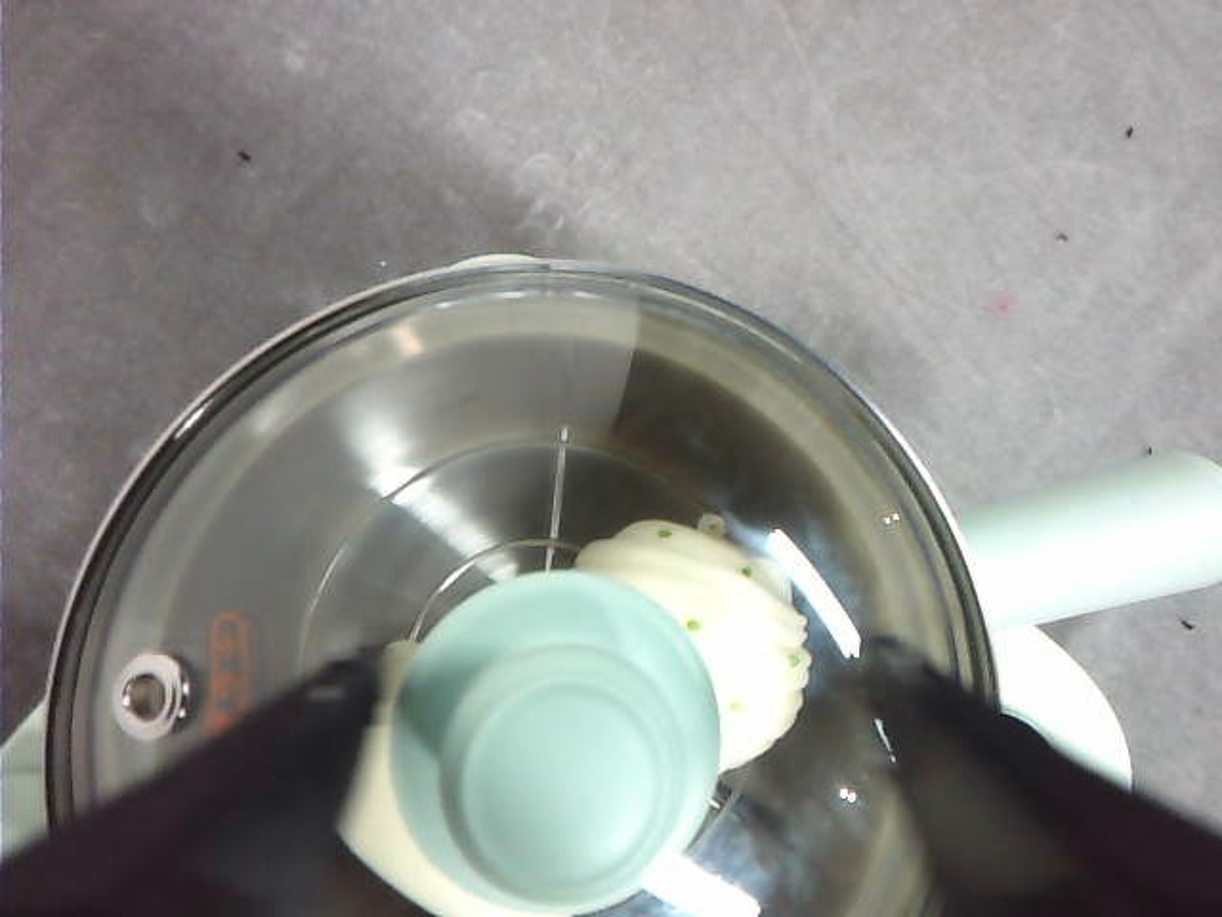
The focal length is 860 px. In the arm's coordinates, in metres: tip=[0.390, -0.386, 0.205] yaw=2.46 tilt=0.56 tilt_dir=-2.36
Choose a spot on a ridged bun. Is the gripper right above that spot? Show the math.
Ridged bun: pixel (736, 619)
Spot straight below the gripper: (632, 667)
Error right in the picture: about 0.023 m
Error up in the picture: about 0.007 m
Picture right, in the arm's axes = (cos(yaw), sin(yaw)) = (cos(2.46), sin(2.46)) = (-0.777, 0.630)
Picture up, in the arm's axes = (-sin(yaw), cos(yaw)) = (-0.630, -0.777)
Move = error right * picture right + error up * picture up = 0.023 * (-0.777, 0.630) + 0.007 * (-0.630, -0.777) = (-0.022, 0.009) m
Target = tip + move = (0.390, -0.386) + (-0.022, 0.009) = (0.368, -0.377) m
Distance to move = sqrt((-0.022)^2 + 0.009^2) = 0.024 m
Lined up (within 0.02 m)? 0.024 >= 0.02, so no
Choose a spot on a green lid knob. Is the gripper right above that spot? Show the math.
Green lid knob: pixel (556, 734)
Spot straight below the gripper: (632, 667)
Error right in the picture: about -0.010 m
Error up in the picture: about -0.007 m
Picture right, in the arm's axes = (cos(yaw), sin(yaw)) = (cos(2.46), sin(2.46)) = (-0.777, 0.630)
Picture up, in the arm's axes = (-sin(yaw), cos(yaw)) = (-0.630, -0.777)
Move = error right * picture right + error up * picture up = -0.010 * (-0.777, 0.630) + (-0.007) * (-0.630, -0.777) = (0.012, -0.001) m
Target = tip + move = (0.390, -0.386) + (0.012, -0.001) = (0.402, -0.387) m
Distance to move = sqrt(0.012^2 + (-0.001)^2) = 0.012 m
Lined up (within 0.02 m)? 0.012 < 0.02, so yes
